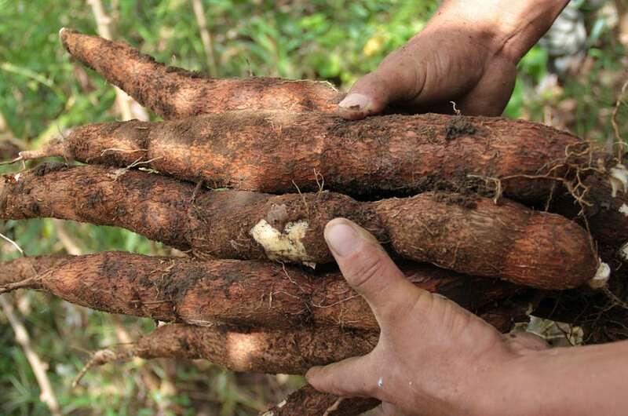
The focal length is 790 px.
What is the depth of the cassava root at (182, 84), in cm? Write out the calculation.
Opposite edges: (64, 47), (337, 104)
Actual size ≈ 18.9 cm
Size in the image = √((337 − 64)² + (104 − 47)²) = 279 px
Depth = focal length × actual size ÷ size in the image = 790 × 18.9 ÷ 279 = 53.5 cm
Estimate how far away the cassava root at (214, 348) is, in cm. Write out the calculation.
Opposite edges: (107, 348), (365, 354)
Actual size ≈ 15.9 cm
Size in the image = √((365 − 107)² + (354 − 348)²) = 258 px
Depth = focal length × actual size ÷ size in the image = 790 × 15.9 ÷ 258 = 48.7 cm
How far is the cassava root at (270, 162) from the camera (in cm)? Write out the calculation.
Opposite edges: (21, 155), (576, 177)
Actual size ≈ 31.4 cm
Size in the image = √((576 − 21)² + (177 − 155)²) = 555 px
Depth = focal length × actual size ÷ size in the image = 790 × 31.4 ÷ 555 = 44.7 cm
